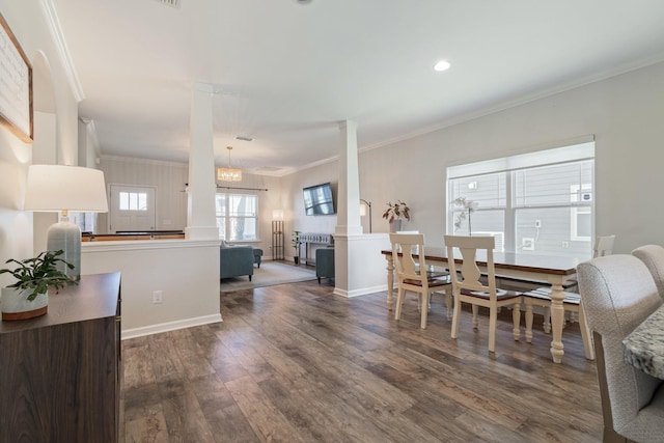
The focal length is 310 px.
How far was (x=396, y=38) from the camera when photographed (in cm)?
258

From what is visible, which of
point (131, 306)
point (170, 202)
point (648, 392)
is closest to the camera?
point (648, 392)

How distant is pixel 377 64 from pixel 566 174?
8.35 ft

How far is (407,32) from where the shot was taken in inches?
98.4

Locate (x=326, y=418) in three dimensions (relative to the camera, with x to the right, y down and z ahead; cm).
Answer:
(-3, 110, 171)

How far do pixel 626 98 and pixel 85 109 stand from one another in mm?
6361

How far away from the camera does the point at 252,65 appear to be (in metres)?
3.04

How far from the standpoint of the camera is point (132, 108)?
4117 mm

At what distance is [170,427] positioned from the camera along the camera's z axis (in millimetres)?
1638

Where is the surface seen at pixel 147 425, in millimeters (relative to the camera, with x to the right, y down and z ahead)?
(-996, 1106, 1658)

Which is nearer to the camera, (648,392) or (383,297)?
(648,392)

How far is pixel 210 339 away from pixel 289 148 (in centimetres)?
442

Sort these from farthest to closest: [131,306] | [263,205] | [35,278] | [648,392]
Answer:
[263,205], [131,306], [35,278], [648,392]

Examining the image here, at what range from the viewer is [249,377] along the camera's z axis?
7.11ft

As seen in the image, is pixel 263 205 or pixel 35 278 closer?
pixel 35 278

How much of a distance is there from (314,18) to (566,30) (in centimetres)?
203

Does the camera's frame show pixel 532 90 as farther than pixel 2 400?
Yes

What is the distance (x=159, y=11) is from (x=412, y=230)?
428 centimetres

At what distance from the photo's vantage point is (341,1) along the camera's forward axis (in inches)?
84.3

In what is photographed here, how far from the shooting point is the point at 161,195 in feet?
24.7

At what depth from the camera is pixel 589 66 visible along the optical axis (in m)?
3.04

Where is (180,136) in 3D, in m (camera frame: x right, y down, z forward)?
(-2.70, -1.51, 5.45)

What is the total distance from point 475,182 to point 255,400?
13.0 feet
